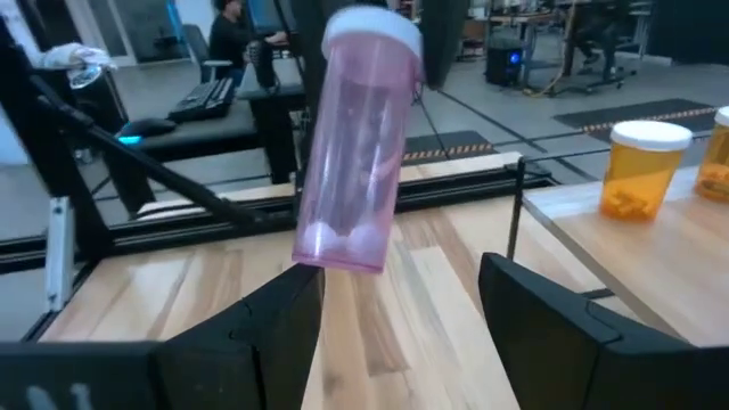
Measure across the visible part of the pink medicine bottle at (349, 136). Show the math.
Actual span ≈ 2.2 cm
Edges: (315, 132), (405, 144)
Apparent span = √((405 - 315)² + (144 - 132)²) = 91 px
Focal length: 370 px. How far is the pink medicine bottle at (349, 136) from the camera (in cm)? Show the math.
Depth = focal length · actual span / apparent span = 370 · 2.2 / 91 = 8.9 cm
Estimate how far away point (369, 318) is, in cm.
40.9
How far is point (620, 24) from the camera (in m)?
4.076
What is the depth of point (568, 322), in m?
0.066
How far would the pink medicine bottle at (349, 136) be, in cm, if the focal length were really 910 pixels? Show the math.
Depth = focal length · actual span / apparent span = 910 · 2.2 / 91 = 22.0 cm
